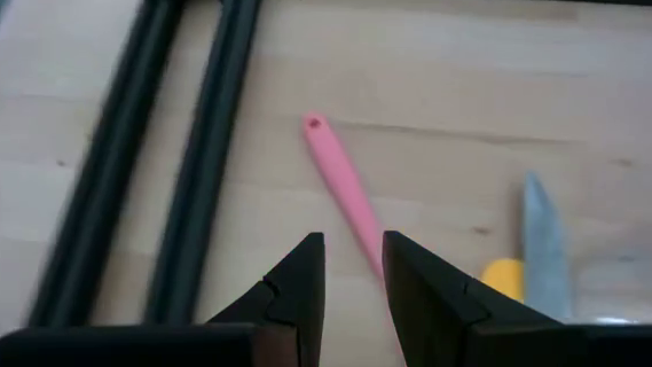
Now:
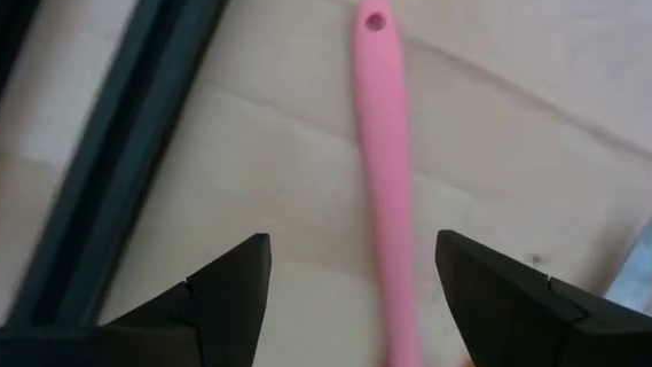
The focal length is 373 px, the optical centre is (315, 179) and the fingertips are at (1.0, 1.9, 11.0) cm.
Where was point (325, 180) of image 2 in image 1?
[318, 218]
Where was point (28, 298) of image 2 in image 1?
[151, 310]
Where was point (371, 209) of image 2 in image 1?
[353, 228]
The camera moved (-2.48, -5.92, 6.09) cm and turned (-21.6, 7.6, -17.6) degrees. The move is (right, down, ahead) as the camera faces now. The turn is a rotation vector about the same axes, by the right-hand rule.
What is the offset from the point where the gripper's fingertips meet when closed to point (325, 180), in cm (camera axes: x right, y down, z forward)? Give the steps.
Same point in image 1: (318, 218)
Lens distortion: small
With the camera's turn undone = (318, 218) rotated by (21.6, -7.6, 17.6) degrees = (278, 68)
Disparity in y = 68 − 180 = -112 px
Pixels from centre = 68 − 179 = -111 px
Depth = (focal length × move down − pixels from centre × move ahead) ÷ disparity = (373 × (-5.92) − (-111) × 6.09) ÷ (-112) = (-2208.16 − (-675.99)) ÷ (-112) = -1532.17 ÷ (-112) = 13.7 cm
Right of the camera = (x − centre x) × depth ÷ focal length = (325 − 315) × 13.7 ÷ 373 = 0.4 cm
Down from the camera = (y − centre y) × depth ÷ focal length = (180 − 179) × 13.7 ÷ 373 = 0.0 cm
From the fingertips = (right, down, depth) − fingertips = (0.4, 0.0, 13.7) − (1.0, 1.9, 11.0) = (-0.6, -1.9, 2.7) cm
Between the fingers? no
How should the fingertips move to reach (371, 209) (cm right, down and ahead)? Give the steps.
Same point in image 1: (353, 228)
Lens distortion: small
With the camera's turn undone = (353, 228) rotated by (21.6, -7.6, 17.6) degrees = (309, 89)
Disparity in y = 89 − 209 = -120 px
Pixels from centre = 89 − 179 = -90 px
Depth = (focal length × move down − pixels from centre × move ahead) ÷ disparity = (373 × (-5.92) − (-90) × 6.09) ÷ (-120) = (-2208.16 − (-548.1)) ÷ (-120) = -1660.06 ÷ (-120) = 13.8 cm
Right of the camera = (x − centre x) × depth ÷ focal length = (371 − 315) × 13.8 ÷ 373 = 2.1 cm
Down from the camera = (y − centre y) × depth ÷ focal length = (209 − 179) × 13.8 ÷ 373 = 1.1 cm
From the fingertips = (right, down, depth) − fingertips = (2.1, 1.1, 13.8) − (1.0, 1.9, 11.0) = (1.1, -0.8, 2.8) cm
Between the fingers? no
